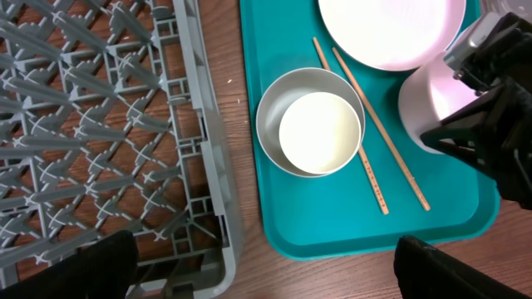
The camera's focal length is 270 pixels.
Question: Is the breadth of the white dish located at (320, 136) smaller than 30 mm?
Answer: No.

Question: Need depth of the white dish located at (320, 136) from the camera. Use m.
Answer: 0.254 m.

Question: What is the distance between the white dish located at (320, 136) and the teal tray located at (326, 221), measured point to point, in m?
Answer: 0.137 m.

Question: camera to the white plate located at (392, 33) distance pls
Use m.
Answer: 0.343 m.

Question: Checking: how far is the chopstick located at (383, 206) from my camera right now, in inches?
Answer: 13.5 in.

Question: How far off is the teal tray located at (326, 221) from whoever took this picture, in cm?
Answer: 34.1 cm.

